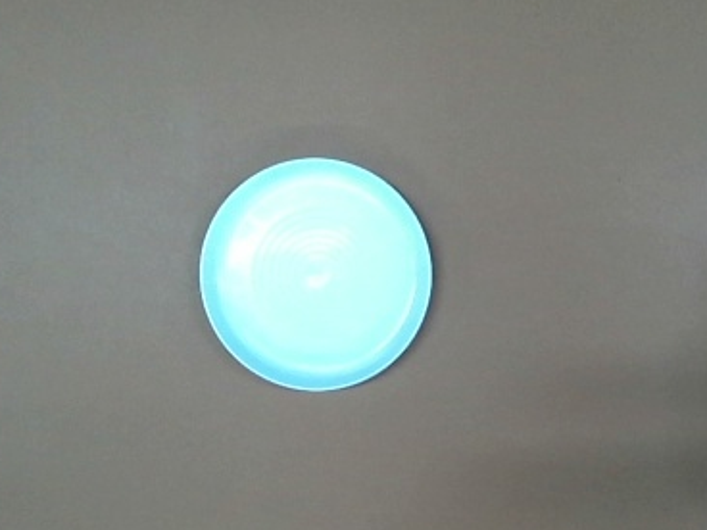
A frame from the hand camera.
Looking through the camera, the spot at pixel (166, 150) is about 25 inches away.
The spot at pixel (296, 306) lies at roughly 24 inches from the camera.
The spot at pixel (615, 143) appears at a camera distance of 24 inches.
